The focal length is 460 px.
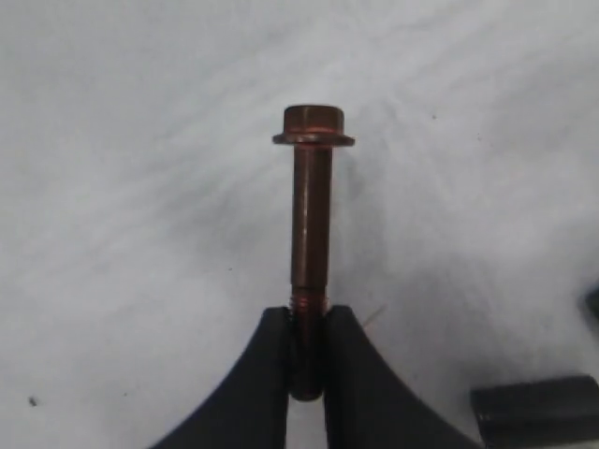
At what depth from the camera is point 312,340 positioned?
0.353ft

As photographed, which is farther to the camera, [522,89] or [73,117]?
[73,117]

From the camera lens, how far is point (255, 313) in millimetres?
151

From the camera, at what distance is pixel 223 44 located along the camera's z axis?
135 mm

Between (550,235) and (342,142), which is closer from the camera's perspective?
(342,142)

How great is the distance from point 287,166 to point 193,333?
6.7cm

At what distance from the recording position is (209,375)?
0.520 ft

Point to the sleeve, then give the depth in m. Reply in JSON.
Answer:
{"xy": [533, 403], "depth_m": 0.132}

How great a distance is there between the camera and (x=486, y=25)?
12.2cm

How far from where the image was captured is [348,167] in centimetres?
13.6

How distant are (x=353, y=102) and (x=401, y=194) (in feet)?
0.099

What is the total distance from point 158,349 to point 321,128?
0.104 metres

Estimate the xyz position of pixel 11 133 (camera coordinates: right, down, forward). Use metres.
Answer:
(-0.096, -0.024, 0.153)

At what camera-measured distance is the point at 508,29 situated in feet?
0.397

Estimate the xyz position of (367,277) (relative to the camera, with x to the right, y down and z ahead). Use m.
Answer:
(0.020, 0.022, 0.142)

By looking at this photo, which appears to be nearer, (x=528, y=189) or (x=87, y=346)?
(x=528, y=189)

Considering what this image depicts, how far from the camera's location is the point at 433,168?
13.2 cm

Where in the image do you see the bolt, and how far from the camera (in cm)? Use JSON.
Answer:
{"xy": [311, 215], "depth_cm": 10.8}

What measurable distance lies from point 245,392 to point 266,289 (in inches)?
2.89
